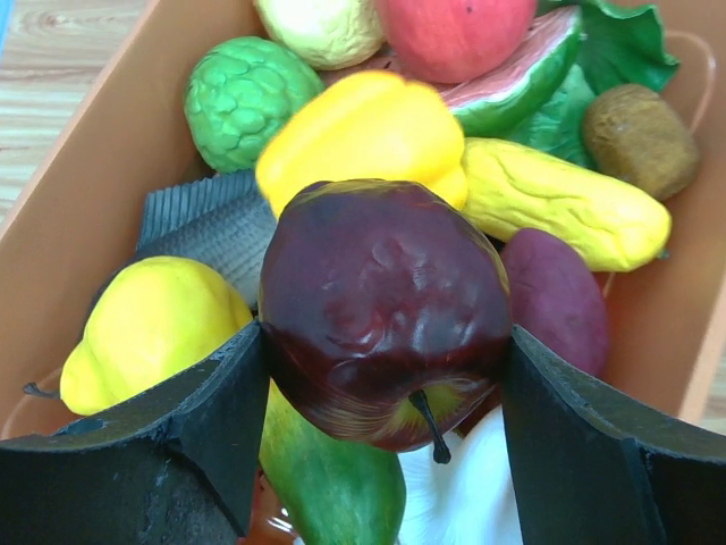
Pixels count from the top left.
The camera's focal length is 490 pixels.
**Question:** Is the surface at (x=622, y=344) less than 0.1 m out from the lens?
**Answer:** nope

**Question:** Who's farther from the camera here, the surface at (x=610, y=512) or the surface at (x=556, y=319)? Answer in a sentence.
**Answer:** The surface at (x=556, y=319) lies farther out.

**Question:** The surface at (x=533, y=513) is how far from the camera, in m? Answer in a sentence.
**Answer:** The surface at (x=533, y=513) sits about 0.105 m away.

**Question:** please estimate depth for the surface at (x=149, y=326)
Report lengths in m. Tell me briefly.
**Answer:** Maybe 0.184 m.

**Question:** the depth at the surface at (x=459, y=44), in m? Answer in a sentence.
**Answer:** The depth is 0.217 m.

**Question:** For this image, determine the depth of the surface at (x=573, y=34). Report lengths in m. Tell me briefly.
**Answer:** Approximately 0.244 m.

